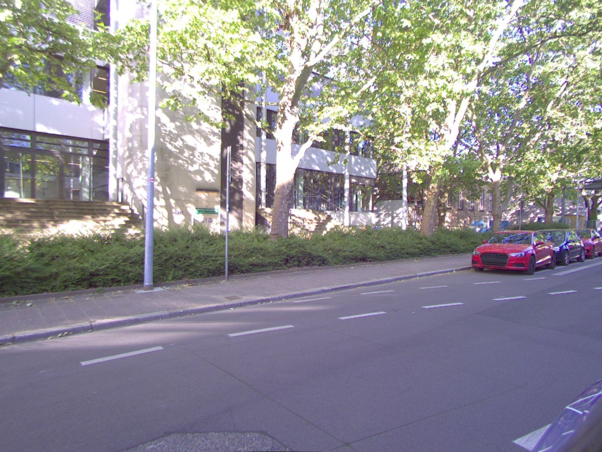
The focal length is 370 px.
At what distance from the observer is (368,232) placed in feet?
52.7

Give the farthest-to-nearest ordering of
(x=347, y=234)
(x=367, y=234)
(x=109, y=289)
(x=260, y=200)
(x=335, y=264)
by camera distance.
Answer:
(x=260, y=200) > (x=367, y=234) > (x=347, y=234) > (x=335, y=264) > (x=109, y=289)

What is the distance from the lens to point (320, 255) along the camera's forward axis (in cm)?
1180

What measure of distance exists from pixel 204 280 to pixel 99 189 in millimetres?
15405

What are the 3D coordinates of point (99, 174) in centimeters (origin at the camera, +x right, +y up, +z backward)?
(-1157, 282, -2076)

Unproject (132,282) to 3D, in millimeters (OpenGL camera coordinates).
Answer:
(-3644, -1170, -7866)

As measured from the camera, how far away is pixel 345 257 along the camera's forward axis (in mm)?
12705

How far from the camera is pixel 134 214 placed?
1610 centimetres

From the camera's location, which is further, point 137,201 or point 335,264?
point 137,201

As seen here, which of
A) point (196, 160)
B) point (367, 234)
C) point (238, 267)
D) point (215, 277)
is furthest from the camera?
point (196, 160)

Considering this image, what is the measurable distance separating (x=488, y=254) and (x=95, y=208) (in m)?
14.7

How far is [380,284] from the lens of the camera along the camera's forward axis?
9897 millimetres

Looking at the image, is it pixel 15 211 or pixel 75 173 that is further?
pixel 75 173

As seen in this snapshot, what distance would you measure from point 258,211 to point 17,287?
15.0 metres

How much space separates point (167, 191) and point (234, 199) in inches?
141

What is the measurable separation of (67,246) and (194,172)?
33.1 ft

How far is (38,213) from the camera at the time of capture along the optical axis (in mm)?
12909

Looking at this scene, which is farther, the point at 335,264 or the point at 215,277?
the point at 335,264

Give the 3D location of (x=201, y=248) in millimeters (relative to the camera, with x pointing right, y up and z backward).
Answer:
(-2566, -563, -9523)

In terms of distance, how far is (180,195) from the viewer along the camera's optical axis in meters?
16.8

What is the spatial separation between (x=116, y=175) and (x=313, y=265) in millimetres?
10067

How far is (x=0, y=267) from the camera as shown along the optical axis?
248 inches

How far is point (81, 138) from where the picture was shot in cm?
1841
